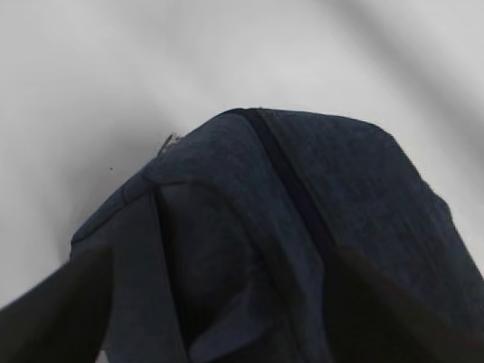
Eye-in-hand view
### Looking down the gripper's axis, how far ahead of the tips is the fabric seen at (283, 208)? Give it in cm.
3.4cm

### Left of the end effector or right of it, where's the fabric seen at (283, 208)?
right

